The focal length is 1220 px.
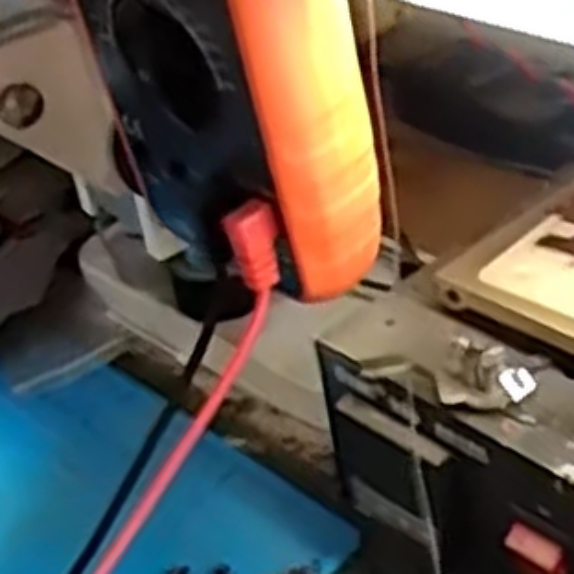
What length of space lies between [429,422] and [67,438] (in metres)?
0.210

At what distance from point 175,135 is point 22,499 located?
216 millimetres

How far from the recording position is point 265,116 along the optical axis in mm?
305

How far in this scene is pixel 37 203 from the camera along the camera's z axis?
0.708 metres

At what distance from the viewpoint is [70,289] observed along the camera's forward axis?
1.985ft

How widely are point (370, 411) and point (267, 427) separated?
0.406 ft

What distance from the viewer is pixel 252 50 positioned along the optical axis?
29.4 centimetres

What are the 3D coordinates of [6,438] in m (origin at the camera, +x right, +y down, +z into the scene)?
(-0.120, 0.065, 0.542)

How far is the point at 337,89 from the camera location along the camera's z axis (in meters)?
0.317

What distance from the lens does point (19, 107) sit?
17.24 inches

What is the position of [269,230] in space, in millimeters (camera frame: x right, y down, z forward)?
(-5, -15, 331)

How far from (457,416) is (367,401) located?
4.3 cm

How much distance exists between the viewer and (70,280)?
1.991 feet

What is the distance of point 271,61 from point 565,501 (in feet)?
0.501

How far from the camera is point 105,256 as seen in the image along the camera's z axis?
0.615 metres

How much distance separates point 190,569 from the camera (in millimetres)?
451

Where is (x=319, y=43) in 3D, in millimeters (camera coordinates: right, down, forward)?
(8, -61, 305)

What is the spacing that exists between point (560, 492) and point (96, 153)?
22.6 cm
